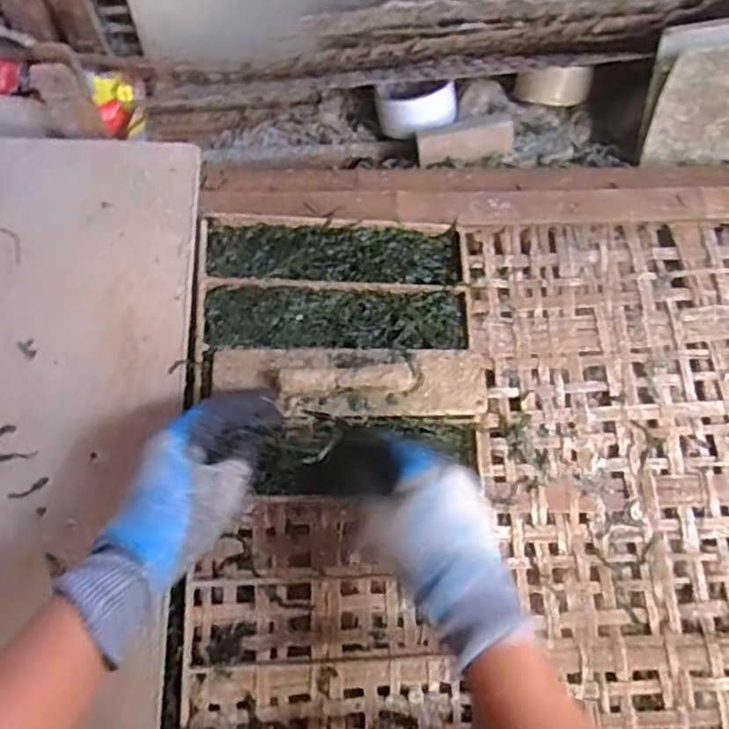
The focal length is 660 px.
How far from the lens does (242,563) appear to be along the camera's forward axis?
50.9 centimetres

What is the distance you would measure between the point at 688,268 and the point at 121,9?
630 millimetres

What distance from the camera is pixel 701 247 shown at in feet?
1.995

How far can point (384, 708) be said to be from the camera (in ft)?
1.644

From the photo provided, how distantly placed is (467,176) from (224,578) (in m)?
0.426

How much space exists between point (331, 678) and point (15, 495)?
0.274 m

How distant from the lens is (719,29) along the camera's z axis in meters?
0.581

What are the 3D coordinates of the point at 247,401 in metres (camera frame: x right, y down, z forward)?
(-0.084, 0.027, 0.475)

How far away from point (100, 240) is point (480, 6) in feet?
1.278

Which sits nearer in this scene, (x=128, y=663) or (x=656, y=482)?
(x=128, y=663)

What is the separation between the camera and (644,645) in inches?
20.38

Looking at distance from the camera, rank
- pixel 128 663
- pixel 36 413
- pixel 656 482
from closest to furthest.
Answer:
pixel 128 663
pixel 36 413
pixel 656 482

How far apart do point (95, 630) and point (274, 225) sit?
356mm

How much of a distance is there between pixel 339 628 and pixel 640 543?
257 mm

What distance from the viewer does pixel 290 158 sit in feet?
2.327

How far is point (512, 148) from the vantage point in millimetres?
690

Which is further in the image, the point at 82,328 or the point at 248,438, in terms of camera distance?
the point at 82,328

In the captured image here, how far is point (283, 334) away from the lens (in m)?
0.547

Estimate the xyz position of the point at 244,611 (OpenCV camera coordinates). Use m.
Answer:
(-0.092, 0.188, 0.501)

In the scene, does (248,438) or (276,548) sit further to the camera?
(276,548)

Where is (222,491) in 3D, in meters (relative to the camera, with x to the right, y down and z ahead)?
(-0.087, 0.078, 0.401)

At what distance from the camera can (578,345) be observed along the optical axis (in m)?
0.587

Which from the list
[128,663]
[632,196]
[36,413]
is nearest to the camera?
[128,663]
